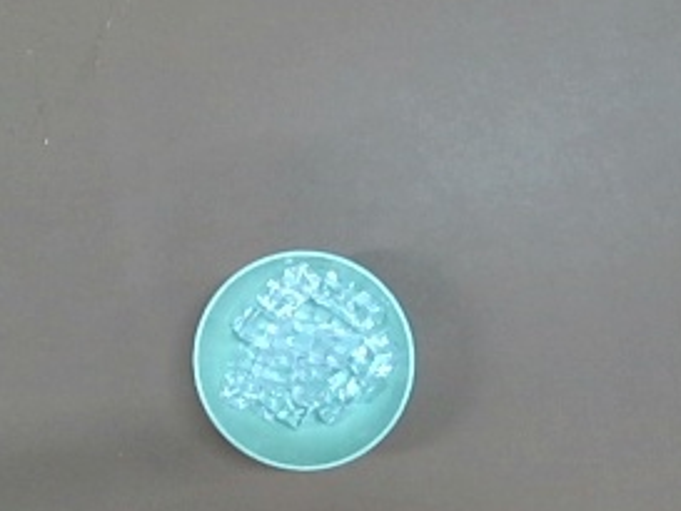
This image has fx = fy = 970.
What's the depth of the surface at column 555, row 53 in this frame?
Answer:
0.627 metres
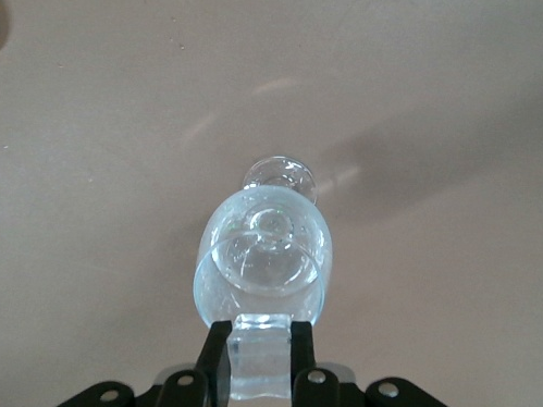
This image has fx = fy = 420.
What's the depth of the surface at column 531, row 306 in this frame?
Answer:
0.400 metres
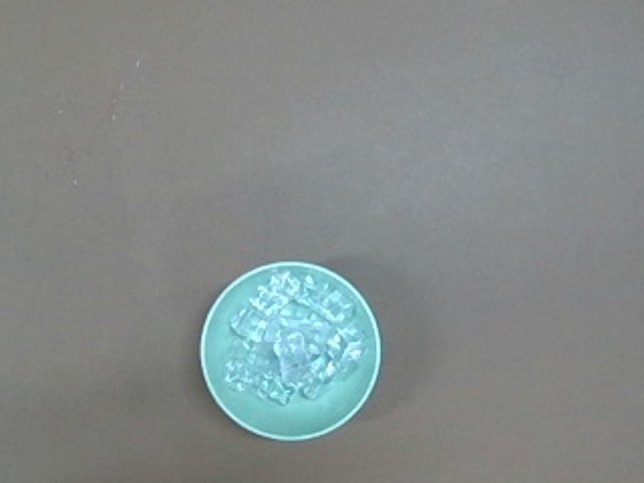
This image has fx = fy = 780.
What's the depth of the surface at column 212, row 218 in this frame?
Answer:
0.627 metres
